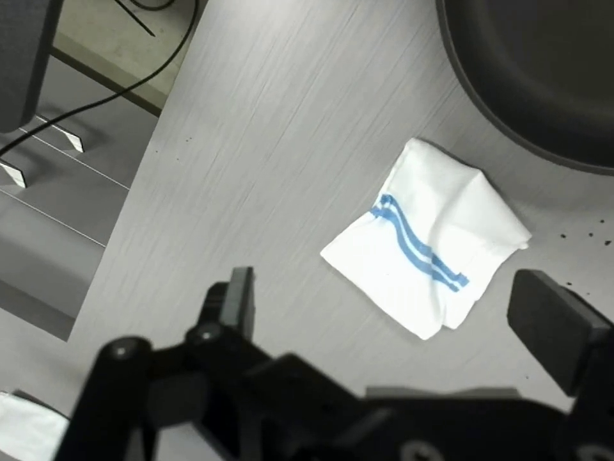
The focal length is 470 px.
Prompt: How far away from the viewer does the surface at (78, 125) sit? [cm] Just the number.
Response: 108.9

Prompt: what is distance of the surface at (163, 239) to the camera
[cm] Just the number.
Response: 51.4

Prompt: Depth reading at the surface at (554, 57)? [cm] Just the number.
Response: 37.7

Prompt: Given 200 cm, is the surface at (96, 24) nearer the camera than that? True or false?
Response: true

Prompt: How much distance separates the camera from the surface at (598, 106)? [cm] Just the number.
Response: 38.8

